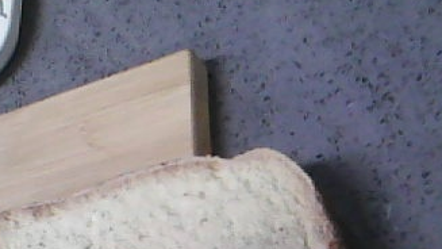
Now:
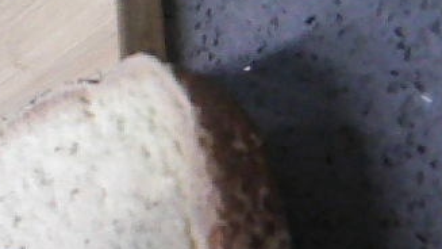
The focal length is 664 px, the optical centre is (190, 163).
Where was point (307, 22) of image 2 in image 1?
[317, 156]
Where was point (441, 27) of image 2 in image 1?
[398, 173]
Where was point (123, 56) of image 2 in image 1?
[194, 153]
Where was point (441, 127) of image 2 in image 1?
[397, 223]
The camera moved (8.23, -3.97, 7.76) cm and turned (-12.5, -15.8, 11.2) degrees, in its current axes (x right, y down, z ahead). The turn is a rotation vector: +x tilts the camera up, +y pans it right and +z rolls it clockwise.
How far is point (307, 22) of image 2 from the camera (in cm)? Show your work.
In image 1: (317, 156)
Lens distortion: small
With the camera's turn undone = (317, 156) rotated by (12.5, 15.8, -11.2) degrees = (510, -48)
Shift in x = 510 - 307 = 203 px
Pixels from centre = 510 - 190 = 320 px
Depth = (focal length × move right - pixels from centre × move ahead) / shift = (664 × 8.23 - 320 × 7.76) / 203 = (5464.72 - 2483.2) / 203 = 2981.52 / 203 = 14.7 cm
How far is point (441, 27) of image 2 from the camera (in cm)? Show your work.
In image 1: (398, 173)
Lens distortion: small
With the camera's turn undone = (398, 173) rotated by (12.5, 15.8, -11.2) degrees = (616, -51)
Shift in x = 616 - 441 = 175 px
Pixels from centre = 616 - 190 = 426 px
Depth = (focal length × move right - pixels from centre × move ahead) / shift = (664 × 8.23 - 426 × 7.76) / 175 = (5464.72 - 3305.76) / 175 = 2158.96 / 175 = 12.3 cm
